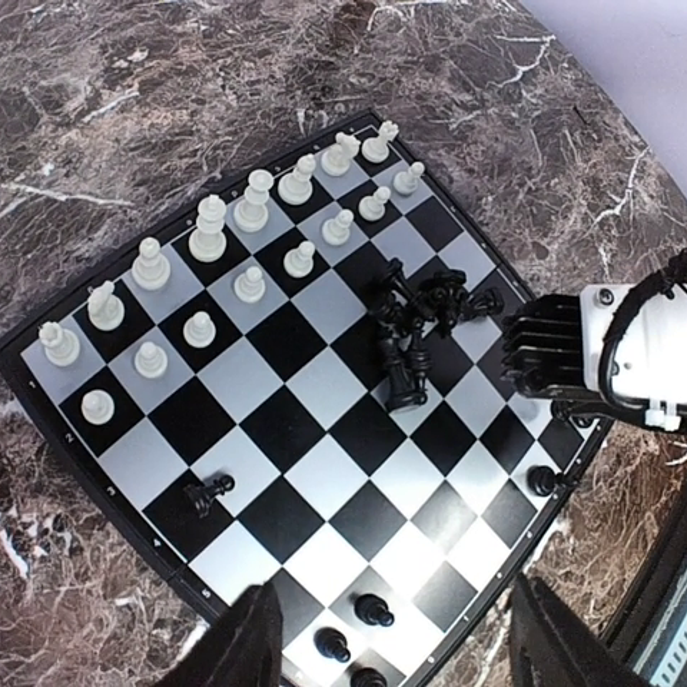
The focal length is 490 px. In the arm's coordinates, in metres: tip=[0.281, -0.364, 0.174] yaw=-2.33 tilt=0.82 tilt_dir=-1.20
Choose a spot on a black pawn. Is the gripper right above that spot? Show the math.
Black pawn: at (372, 608)
Where the gripper would land: (269, 544)
Error right in the picture ≈ 0.050 m
Error up in the picture ≈ -0.034 m
Picture right, in the arm's axes = (cos(yaw), sin(yaw)) = (cos(-2.33), sin(-2.33)) = (-0.688, -0.725)
Picture up, in the arm's axes = (-sin(yaw), cos(yaw)) = (0.725, -0.688)
Move = error right * picture right + error up * picture up = 0.050 * (-0.688, -0.725) + (-0.034) * (0.725, -0.688) = (-0.059, -0.013) m
New position = tip + move = (0.281, -0.364) + (-0.059, -0.013) = (0.222, -0.377) m
Distance to move = sqrt((-0.059)^2 + (-0.013)^2) = 0.060 m
Lined up (within 0.02 m)? 0.060 >= 0.02, so no
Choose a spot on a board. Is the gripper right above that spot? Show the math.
Board: at (411, 508)
Where the gripper would land: (269, 544)
Error right in the picture ≈ 0.075 m
Error up in the picture ≈ 0.017 m
Picture right, in the arm's axes = (cos(yaw), sin(yaw)) = (cos(-2.33), sin(-2.33)) = (-0.688, -0.725)
Picture up, in the arm's axes = (-sin(yaw), cos(yaw)) = (0.725, -0.688)
Move = error right * picture right + error up * picture up = 0.075 * (-0.688, -0.725) + 0.017 * (0.725, -0.688) = (-0.039, -0.066) m
New position = tip + move = (0.281, -0.364) + (-0.039, -0.066) = (0.242, -0.430) m
Distance to move = sqrt((-0.039)^2 + (-0.066)^2) = 0.077 m
Lined up (within 0.02 m)? 0.077 >= 0.02, so no
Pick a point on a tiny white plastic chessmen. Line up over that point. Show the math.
Tiny white plastic chessmen: at (60, 344)
Where the gripper would land: (269, 544)
Error right in the picture ≈ -0.106 m
Error up in the picture ≈ 0.084 m
Picture right, in the arm's axes = (cos(yaw), sin(yaw)) = (cos(-2.33), sin(-2.33)) = (-0.688, -0.725)
Picture up, in the arm's axes = (-sin(yaw), cos(yaw)) = (0.725, -0.688)
Move = error right * picture right + error up * picture up = -0.106 * (-0.688, -0.725) + 0.084 * (0.725, -0.688) = (0.134, 0.019) m
New position = tip + move = (0.281, -0.364) + (0.134, 0.019) = (0.415, -0.345) m
Distance to move = sqrt(0.134^2 + 0.019^2) = 0.135 m
Lined up before the move (within 0.02 m)? 0.135 >= 0.02, so no
